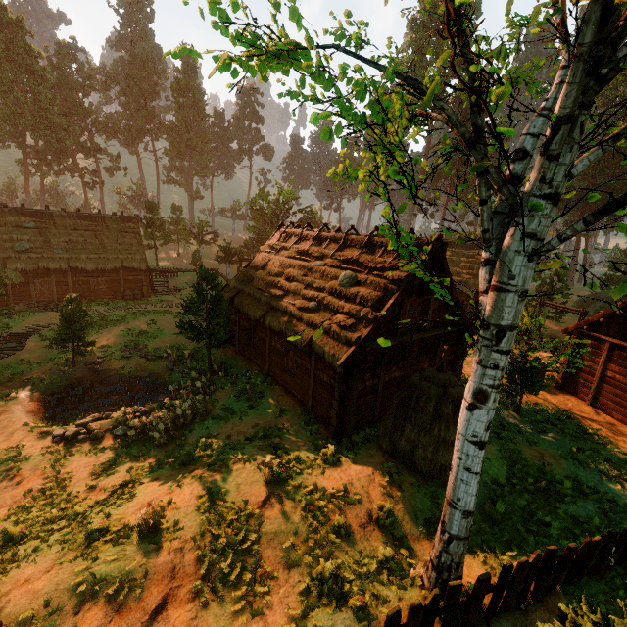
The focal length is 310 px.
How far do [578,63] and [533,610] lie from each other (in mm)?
9532

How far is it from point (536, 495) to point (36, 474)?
16983mm

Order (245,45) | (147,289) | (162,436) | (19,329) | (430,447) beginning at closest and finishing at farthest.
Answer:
(245,45)
(430,447)
(162,436)
(19,329)
(147,289)

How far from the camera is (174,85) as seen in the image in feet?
191

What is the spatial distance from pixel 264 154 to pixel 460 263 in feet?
172

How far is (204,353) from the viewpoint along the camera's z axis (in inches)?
814

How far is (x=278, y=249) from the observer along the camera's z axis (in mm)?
20047

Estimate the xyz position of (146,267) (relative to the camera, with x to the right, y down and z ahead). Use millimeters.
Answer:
(-16575, -4521, 31109)

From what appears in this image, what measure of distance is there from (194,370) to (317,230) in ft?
36.8

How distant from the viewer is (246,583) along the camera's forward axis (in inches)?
252

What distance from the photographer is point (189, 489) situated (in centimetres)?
871

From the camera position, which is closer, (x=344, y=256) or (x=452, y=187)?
(x=344, y=256)

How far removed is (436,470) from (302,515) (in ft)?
14.7

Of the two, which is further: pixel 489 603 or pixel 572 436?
pixel 572 436

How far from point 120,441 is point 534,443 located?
1728cm

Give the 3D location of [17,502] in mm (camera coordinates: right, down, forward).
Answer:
(-9268, 5898, 9805)

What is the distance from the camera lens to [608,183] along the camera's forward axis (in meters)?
46.3

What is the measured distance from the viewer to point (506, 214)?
18.3 feet

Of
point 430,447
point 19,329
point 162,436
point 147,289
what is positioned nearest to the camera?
point 430,447

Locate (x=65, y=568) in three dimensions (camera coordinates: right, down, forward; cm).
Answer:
(-514, 528, 649)

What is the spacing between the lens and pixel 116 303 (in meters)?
28.7

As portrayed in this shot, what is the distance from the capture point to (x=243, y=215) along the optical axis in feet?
221
